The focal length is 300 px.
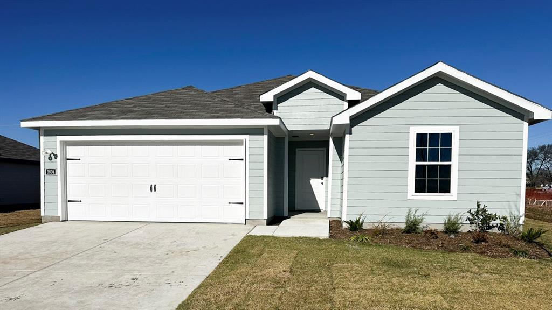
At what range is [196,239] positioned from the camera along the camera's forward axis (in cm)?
660

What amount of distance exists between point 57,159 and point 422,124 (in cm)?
986

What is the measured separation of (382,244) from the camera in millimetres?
6371

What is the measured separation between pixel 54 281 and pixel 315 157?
26.6 feet

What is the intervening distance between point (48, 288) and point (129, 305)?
1420 millimetres

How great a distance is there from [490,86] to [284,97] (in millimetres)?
5516

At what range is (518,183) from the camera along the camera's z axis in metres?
7.16

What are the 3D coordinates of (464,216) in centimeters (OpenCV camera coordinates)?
(459, 150, 734)

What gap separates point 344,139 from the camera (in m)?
8.61

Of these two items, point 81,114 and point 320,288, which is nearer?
point 320,288

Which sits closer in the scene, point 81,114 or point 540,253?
point 540,253

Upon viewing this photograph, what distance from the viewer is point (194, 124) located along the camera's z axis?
7988 millimetres

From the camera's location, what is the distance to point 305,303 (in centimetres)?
351

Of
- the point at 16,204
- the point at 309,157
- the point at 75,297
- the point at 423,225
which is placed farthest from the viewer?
the point at 16,204

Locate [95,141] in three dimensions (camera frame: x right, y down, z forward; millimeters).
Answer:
(-5075, -371, 8477)

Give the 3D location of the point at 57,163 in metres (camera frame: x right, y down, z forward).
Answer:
(-6.11, 0.23, 8.46)

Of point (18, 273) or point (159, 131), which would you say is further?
point (159, 131)

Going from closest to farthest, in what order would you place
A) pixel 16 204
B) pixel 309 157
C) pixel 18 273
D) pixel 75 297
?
pixel 75 297
pixel 18 273
pixel 309 157
pixel 16 204

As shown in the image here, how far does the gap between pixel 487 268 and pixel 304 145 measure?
683 cm

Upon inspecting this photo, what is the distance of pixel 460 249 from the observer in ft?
19.6

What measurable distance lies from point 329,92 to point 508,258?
630cm

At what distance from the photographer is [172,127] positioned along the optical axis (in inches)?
325

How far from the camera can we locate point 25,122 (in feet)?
27.5
